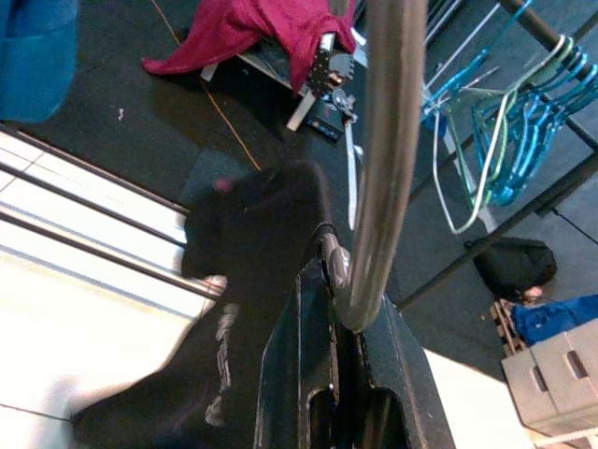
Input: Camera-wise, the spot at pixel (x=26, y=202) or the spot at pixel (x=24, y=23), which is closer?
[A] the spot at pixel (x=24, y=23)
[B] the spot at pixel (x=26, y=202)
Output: A
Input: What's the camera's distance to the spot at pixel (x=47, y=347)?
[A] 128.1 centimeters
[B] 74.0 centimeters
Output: B
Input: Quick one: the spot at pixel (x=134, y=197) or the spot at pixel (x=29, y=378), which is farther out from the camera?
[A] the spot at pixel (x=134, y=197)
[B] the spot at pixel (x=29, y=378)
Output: A
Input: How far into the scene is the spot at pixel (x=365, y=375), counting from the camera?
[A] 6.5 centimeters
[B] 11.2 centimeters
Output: A
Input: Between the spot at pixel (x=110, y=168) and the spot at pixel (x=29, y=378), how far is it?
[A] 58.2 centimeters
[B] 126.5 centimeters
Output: A
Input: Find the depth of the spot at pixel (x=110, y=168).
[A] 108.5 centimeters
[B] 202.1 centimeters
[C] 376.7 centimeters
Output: A
